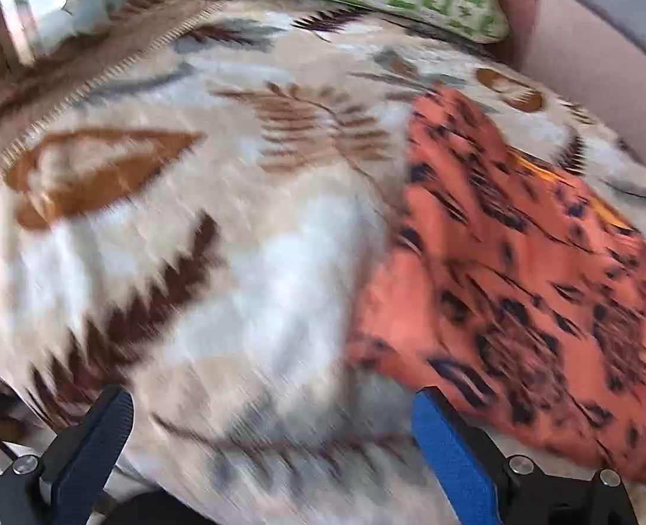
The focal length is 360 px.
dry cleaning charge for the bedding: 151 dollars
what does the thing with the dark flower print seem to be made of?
it looks like a thin, soft woven fabric.
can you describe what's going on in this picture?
a gripper with two dark-framed jaws is held over a cream blanket printed with brown, rust and grey leaves. a crumpled orange cloth with a dark floral print lies on the blanket. there's some pinkish upholstery or padding at the upper right and a bit of green-patterned fabric at the top.
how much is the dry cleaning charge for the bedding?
it's 151 dollars.
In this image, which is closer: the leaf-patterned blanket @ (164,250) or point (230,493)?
point (230,493)
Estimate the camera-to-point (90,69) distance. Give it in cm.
roughly 30.2 cm
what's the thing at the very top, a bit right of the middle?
a light fabric item with green patterning
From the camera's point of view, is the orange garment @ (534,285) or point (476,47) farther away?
point (476,47)
